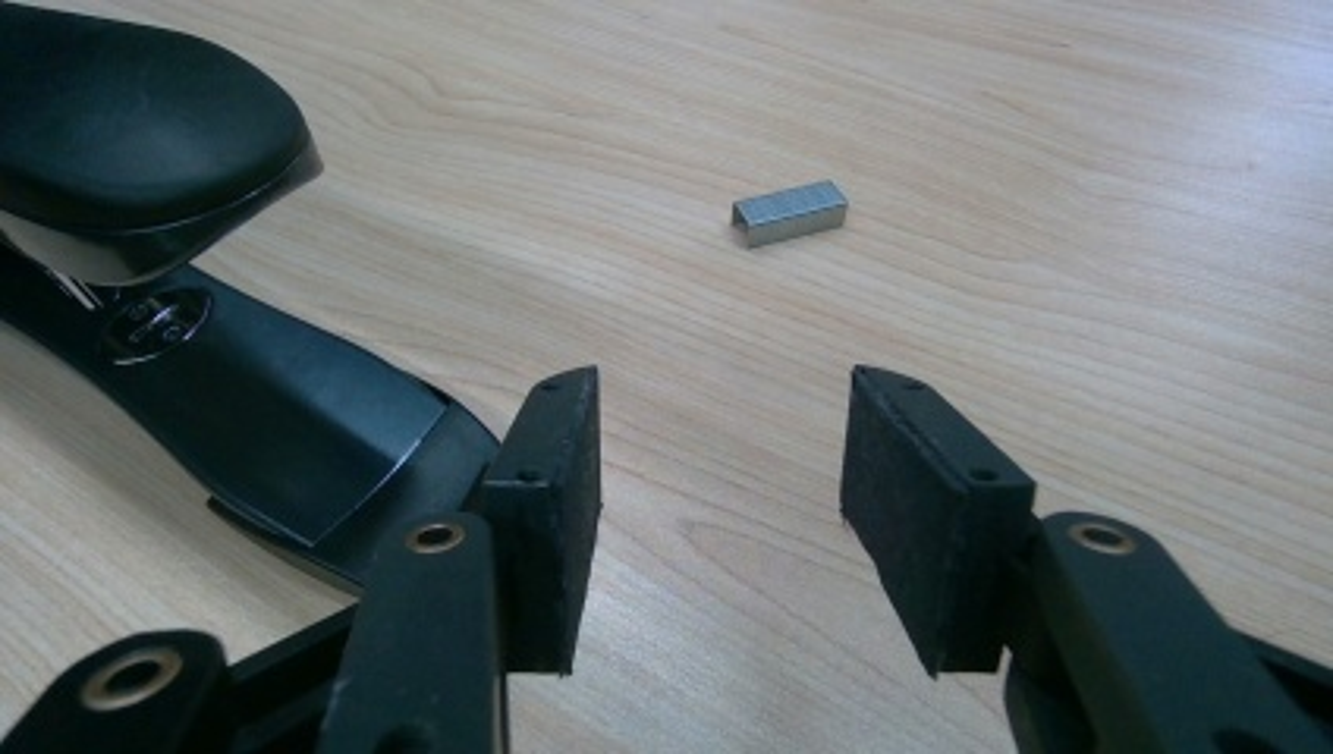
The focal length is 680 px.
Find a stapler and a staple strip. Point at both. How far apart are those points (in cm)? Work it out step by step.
Stapler: pixel (143, 142), depth ~ 8.1 cm
Staple strip: pixel (790, 215), depth ~ 21.2 cm
Difference across the image ~ 10.4 cm
Depth difference = 21.2 - 8.1 = 13.1 cm
Distance = sqrt(difference across the image**2 + depth difference**2) = sqrt(10.4**2 + 13.1**2) = 16.7 cm
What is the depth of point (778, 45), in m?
0.294
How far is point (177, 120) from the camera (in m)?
0.082
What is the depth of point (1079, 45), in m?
0.297
